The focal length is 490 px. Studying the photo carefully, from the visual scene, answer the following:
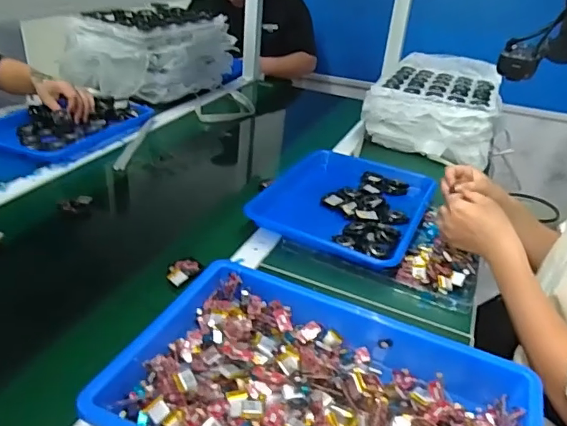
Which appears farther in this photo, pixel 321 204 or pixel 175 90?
pixel 175 90

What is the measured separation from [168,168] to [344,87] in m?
1.100

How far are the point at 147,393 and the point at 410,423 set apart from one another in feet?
0.814

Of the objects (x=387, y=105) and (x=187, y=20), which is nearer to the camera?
(x=387, y=105)

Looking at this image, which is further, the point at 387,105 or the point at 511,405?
the point at 387,105

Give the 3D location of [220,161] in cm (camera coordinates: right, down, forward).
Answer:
(-25.2, -20.6, 196.2)

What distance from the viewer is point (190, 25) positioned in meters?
1.246

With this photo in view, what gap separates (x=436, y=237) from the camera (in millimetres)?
789

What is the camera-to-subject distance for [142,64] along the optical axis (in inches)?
45.78

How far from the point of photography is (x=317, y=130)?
179.0cm

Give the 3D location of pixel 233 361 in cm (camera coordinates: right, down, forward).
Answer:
(-4.9, 14.4, 48.0)

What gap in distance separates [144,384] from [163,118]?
77.6 centimetres

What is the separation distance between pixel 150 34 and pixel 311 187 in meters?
0.599

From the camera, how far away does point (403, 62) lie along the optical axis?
1.295m

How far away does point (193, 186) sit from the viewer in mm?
1954

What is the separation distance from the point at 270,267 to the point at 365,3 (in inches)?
55.91

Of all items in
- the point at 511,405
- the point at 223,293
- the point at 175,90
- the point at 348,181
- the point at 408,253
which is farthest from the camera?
the point at 175,90

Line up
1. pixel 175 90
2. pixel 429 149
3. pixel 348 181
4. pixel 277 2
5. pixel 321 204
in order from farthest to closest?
pixel 277 2
pixel 175 90
pixel 429 149
pixel 348 181
pixel 321 204

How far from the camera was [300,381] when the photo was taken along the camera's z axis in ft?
1.511

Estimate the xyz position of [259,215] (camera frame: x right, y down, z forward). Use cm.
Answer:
(-3.8, 0.3, 77.2)

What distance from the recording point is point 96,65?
1.195 metres

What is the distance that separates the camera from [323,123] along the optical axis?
70.05 inches

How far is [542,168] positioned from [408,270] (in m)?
1.486
